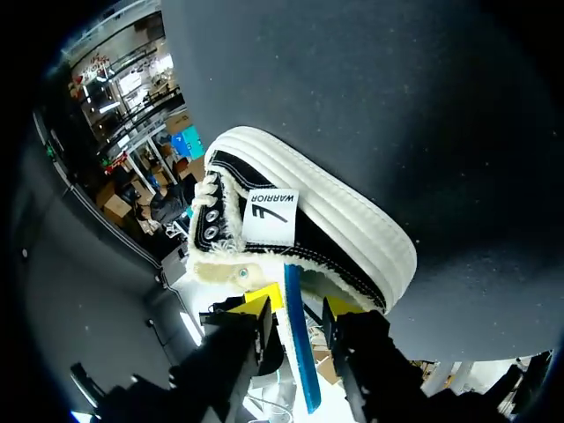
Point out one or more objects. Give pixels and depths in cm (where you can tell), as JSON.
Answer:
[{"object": "shoe", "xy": [300, 226], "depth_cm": 11.2}, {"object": "insole", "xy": [298, 352]}]

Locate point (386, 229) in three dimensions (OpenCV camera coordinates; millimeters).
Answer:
(54, 3, 98)

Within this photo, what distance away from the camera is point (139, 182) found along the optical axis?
5.909 ft

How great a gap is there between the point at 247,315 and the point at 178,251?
4.103 m

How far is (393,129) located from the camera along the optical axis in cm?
6.6

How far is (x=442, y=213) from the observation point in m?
0.069

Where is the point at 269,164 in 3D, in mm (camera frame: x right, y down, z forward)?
(-19, -45, 132)

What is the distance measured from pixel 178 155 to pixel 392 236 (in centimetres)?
299.3

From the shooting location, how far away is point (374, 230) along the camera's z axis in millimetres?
99

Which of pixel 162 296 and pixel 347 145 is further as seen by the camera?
pixel 162 296

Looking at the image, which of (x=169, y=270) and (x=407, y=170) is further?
(x=169, y=270)

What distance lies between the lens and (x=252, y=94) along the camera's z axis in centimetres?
12.7

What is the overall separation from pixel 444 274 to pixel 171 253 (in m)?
4.276

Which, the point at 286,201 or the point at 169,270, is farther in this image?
the point at 169,270

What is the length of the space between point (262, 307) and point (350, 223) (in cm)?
6.8

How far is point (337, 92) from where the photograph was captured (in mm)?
74

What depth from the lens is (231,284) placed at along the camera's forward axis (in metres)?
0.168

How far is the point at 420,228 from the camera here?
8.6cm
